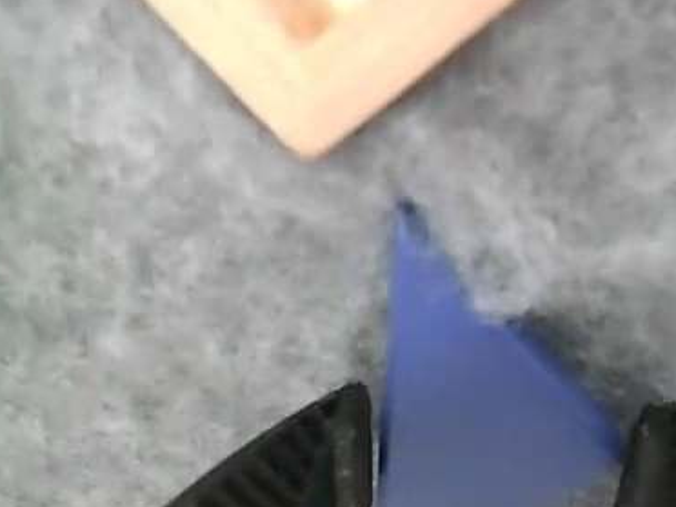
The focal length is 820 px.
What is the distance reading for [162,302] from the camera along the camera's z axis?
11.9cm

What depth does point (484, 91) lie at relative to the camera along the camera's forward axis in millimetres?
95

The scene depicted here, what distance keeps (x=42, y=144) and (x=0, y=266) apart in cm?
2.1

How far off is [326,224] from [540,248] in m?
0.028

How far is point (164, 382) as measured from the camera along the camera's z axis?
0.413ft

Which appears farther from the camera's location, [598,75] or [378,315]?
[378,315]

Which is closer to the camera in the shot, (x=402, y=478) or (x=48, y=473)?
(x=402, y=478)

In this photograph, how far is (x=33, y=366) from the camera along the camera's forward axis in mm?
129

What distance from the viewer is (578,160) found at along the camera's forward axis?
0.317ft

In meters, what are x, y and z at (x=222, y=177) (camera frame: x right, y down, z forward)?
(-0.015, -0.010, 0.107)

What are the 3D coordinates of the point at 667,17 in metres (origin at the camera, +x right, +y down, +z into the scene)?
(0.036, -0.026, 0.087)

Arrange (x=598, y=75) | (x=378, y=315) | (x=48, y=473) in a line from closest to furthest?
(x=598, y=75) < (x=378, y=315) < (x=48, y=473)

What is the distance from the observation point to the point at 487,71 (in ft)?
0.309

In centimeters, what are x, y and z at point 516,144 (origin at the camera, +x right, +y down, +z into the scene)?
(2.1, -1.3, 9.7)

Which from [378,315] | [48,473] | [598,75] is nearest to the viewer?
[598,75]

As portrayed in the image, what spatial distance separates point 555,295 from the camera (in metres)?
0.106

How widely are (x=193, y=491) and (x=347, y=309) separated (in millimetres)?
31

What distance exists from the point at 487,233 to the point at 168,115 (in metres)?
0.042

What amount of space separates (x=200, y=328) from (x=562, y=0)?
0.066 meters

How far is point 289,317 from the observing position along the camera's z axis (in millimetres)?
116

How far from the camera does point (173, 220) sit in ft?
0.369

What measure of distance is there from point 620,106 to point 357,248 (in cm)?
3.8

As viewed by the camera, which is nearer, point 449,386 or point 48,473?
point 449,386
